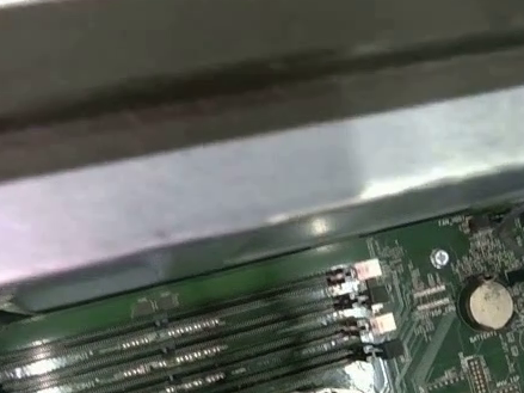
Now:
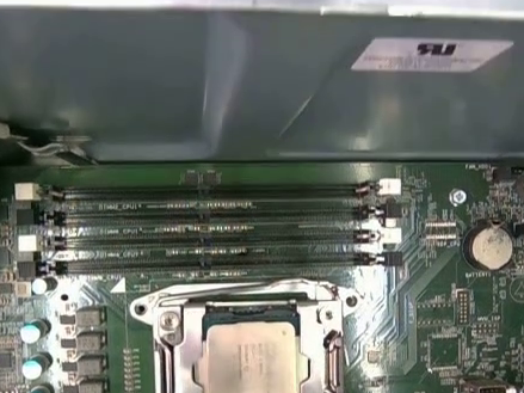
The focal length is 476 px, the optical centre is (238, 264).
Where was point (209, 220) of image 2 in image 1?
[175, 351]
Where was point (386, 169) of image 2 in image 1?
[357, 246]
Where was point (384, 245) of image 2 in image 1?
[378, 336]
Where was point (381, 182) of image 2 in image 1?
[357, 266]
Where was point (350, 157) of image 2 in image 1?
[316, 242]
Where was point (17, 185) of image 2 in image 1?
out of view
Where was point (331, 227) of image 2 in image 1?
[313, 325]
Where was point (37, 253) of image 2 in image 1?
out of view
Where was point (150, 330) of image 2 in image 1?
out of view
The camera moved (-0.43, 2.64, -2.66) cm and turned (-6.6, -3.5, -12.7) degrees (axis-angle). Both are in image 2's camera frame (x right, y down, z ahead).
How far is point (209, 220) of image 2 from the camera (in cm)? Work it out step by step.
In image 1: (175, 351)
Lens distortion: small
Corrected for the turn = (175, 351) rotated by (6.6, 3.5, 12.7) degrees = (194, 283)
Parallax in y = 283 − 220 = 63 px
Pixels from centre = 283 − 264 = 19 px
Depth = (focal length × move down − pixels from centre × move ahead) / parallax = (476 × 2.64 − 19 × (-2.66)) / 63 = (1256.64 − (-50.54)) / 63 = 1307.18 / 63 = 20.7 cm
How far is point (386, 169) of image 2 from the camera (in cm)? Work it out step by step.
In image 1: (357, 246)
Lens distortion: small
Corrected for the turn = (357, 246) rotated by (6.6, 3.5, 12.7) degrees = (397, 221)
Parallax in y = 221 − 169 = 52 px
Pixels from centre = 221 − 264 = -43 px
Depth = (focal length × move down − pixels from centre × move ahead) / parallax = (476 × 2.64 − (-43) × (-2.66)) / 52 = (1256.64 − 114.38) / 52 = 1142.26 / 52 = 22.0 cm
